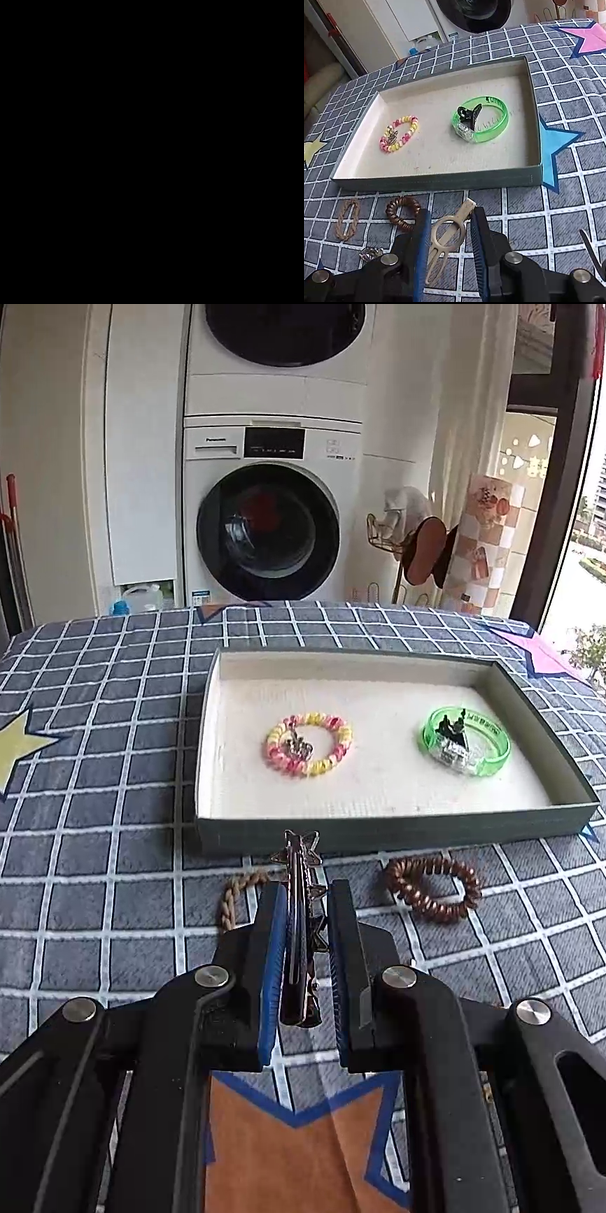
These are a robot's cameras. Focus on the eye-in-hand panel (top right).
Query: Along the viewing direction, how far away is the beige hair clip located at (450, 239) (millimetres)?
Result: Close to 124 millimetres.
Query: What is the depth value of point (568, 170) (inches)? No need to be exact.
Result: Roughly 9 inches from the viewpoint.
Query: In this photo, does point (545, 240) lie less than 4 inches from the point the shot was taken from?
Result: No
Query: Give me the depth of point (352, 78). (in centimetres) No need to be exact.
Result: Point (352, 78) sits about 140 centimetres away.
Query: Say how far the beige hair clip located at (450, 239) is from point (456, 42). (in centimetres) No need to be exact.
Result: Roughly 50 centimetres in a straight line.
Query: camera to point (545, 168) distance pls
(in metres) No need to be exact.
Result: Approximately 0.24 metres.
